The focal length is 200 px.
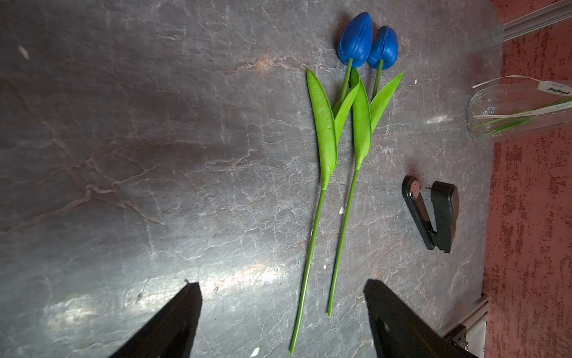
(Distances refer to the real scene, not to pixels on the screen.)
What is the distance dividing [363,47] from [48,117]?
0.821 ft

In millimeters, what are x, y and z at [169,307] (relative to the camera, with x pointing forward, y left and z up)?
(76, 43, -46)

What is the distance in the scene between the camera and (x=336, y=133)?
21.0 centimetres

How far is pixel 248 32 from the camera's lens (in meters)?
0.169

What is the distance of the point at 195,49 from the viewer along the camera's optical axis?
5.80 inches

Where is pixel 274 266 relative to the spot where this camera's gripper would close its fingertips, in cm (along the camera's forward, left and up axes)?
(9.7, 0.9, -2.9)

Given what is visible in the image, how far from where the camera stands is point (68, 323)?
0.118 m

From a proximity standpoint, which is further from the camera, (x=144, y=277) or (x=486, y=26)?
(x=486, y=26)

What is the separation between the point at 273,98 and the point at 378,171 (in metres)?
0.176

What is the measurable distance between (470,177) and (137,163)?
2.097ft

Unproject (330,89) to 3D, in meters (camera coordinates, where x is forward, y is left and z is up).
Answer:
(0.221, -0.052, 0.091)

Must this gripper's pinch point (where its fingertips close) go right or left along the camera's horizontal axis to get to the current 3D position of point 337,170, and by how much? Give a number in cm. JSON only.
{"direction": "right", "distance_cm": 6.2}

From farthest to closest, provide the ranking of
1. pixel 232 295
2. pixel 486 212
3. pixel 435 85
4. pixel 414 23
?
pixel 486 212
pixel 435 85
pixel 414 23
pixel 232 295

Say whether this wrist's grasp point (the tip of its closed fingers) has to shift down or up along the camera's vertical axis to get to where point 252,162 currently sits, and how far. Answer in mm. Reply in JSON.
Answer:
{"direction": "up", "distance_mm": 63}

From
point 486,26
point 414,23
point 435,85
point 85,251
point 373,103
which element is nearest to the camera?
point 85,251

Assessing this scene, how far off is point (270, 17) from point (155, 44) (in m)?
0.100

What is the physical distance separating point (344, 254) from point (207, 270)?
0.527 feet

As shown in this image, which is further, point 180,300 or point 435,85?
point 435,85

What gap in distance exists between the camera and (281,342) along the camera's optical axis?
20.1 centimetres

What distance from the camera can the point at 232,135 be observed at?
6.49 inches

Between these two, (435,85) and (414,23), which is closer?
(414,23)

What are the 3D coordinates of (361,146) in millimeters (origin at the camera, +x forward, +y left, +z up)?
(235, -91, 34)

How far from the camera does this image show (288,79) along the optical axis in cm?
19.1

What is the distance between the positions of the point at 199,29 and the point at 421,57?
348mm

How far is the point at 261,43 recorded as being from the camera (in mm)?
175

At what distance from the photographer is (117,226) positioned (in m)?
0.128

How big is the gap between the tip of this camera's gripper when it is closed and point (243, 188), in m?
0.094
